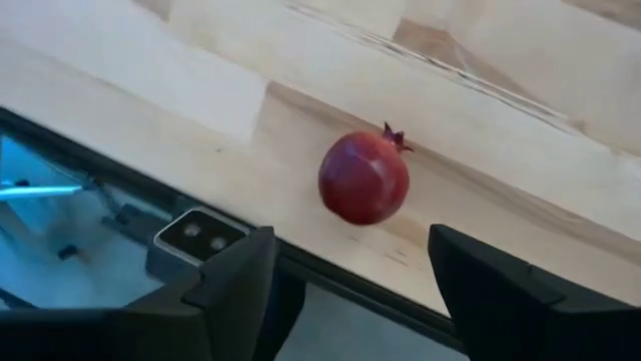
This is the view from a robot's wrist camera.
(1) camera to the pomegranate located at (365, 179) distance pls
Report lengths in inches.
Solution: About 6.1 inches from the camera.
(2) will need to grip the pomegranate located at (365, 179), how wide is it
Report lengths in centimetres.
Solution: Looks like 4.5 centimetres.
